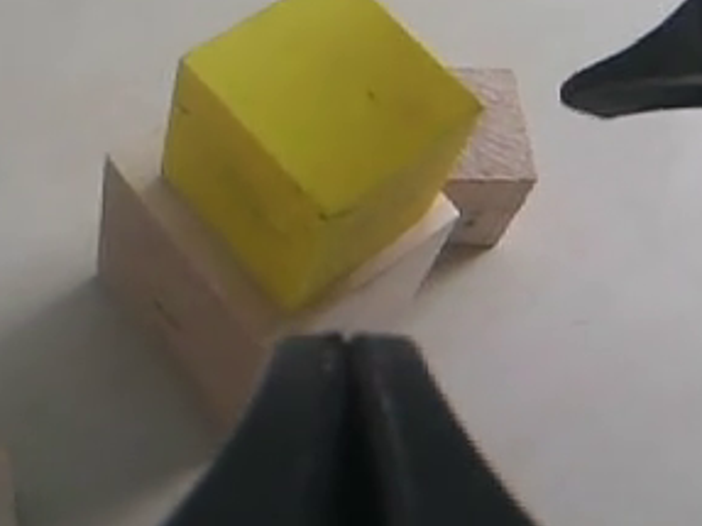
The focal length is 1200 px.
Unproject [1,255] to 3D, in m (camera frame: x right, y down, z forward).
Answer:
(-0.124, -0.003, 0.429)

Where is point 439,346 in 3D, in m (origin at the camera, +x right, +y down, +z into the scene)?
(0.032, 0.030, 0.446)

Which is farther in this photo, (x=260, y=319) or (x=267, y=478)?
(x=260, y=319)

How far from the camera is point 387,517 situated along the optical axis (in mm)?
86

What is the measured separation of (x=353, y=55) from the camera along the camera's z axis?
1.062ft

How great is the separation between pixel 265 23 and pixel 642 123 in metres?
0.240

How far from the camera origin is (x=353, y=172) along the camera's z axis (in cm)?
30.7

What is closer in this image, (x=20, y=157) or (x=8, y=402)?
(x=8, y=402)

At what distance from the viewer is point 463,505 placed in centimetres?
8.8

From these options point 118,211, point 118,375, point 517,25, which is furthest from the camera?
point 517,25

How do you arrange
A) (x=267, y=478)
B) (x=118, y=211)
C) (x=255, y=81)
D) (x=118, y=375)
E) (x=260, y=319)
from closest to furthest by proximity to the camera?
(x=267, y=478), (x=255, y=81), (x=260, y=319), (x=118, y=211), (x=118, y=375)

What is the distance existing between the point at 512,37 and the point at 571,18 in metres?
0.033

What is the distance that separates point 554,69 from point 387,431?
0.440m

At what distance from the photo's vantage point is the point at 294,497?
0.088 meters

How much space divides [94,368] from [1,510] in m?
0.074

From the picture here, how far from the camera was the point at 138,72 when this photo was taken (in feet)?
1.561

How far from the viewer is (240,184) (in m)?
0.326

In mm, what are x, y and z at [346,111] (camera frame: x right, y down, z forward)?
(-1, -40, 315)

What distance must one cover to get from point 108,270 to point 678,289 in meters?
0.220

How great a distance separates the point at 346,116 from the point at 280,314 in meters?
0.067

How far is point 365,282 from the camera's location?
364 mm

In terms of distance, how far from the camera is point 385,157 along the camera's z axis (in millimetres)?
311

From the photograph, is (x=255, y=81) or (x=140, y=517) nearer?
(x=255, y=81)
